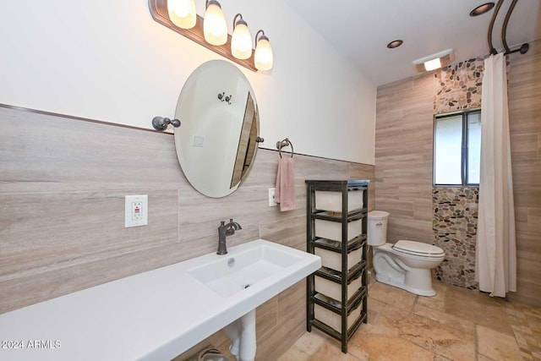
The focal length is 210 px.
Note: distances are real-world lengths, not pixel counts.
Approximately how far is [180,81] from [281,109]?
701 mm

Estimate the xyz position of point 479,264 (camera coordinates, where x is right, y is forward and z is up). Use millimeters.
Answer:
(2008, 2039, -803)

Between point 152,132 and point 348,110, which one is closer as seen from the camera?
point 152,132

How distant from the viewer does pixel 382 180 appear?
2.82 m

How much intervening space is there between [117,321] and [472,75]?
3379mm

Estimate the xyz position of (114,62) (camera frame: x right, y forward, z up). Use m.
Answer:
(-0.60, 0.82, 0.45)

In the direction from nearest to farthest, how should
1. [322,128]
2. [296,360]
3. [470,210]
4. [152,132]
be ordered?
[152,132] → [296,360] → [322,128] → [470,210]

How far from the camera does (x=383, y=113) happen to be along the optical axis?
2.82 meters

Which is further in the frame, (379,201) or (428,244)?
(379,201)

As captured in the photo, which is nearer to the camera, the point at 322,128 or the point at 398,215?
the point at 322,128

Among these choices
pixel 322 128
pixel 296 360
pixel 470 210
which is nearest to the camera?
pixel 296 360

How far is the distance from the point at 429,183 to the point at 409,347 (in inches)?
67.9

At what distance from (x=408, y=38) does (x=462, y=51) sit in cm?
69

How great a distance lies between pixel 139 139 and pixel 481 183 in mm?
2823

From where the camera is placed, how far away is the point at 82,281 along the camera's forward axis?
741 mm

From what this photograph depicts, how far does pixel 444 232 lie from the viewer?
7.82 ft

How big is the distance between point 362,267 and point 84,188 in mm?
1825

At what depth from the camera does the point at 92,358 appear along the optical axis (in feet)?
1.48

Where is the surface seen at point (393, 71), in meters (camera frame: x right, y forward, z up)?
(1.43, 2.47, 1.27)

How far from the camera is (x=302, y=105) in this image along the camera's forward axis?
66.0 inches

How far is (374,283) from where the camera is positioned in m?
2.43

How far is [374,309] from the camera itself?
6.43 ft

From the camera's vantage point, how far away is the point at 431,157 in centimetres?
246
